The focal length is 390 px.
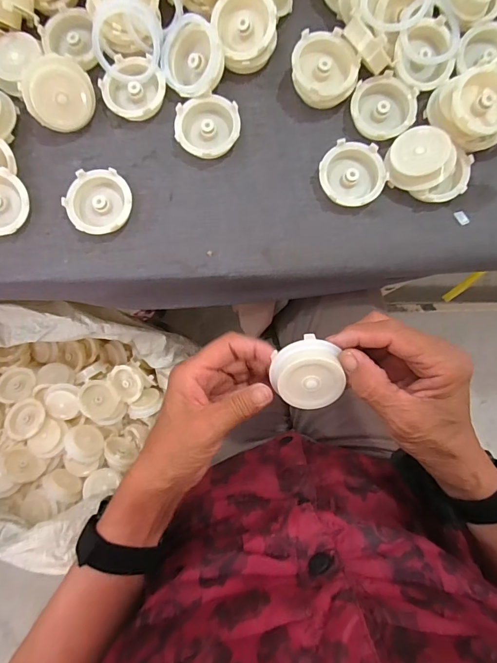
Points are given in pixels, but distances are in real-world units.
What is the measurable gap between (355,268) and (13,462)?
0.536 m

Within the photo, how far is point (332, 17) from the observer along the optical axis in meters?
0.379

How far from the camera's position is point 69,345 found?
642mm

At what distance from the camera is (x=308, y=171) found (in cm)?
36.5

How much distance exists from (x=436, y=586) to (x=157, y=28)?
19.18 inches

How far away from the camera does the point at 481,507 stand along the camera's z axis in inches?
11.28

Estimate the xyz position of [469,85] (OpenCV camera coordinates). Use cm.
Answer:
(19.1, -21.2, 33.7)

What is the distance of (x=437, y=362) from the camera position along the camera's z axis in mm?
256

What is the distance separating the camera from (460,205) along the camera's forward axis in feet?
1.181

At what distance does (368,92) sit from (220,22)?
0.149 m

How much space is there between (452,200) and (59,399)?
553 mm

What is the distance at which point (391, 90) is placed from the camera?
0.361 meters

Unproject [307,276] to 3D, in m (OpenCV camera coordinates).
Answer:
(0.054, -0.051, 0.362)

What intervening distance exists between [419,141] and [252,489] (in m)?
0.342

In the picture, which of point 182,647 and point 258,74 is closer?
point 182,647

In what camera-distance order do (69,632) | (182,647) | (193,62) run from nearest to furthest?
(182,647) → (69,632) → (193,62)

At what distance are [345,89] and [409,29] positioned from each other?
78mm

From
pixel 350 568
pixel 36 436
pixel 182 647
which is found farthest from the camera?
pixel 36 436

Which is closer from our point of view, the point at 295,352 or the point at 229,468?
the point at 295,352

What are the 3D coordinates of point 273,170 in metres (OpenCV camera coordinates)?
(0.023, -0.150, 0.364)

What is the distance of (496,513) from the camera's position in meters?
0.281

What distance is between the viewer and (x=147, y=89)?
0.372 m
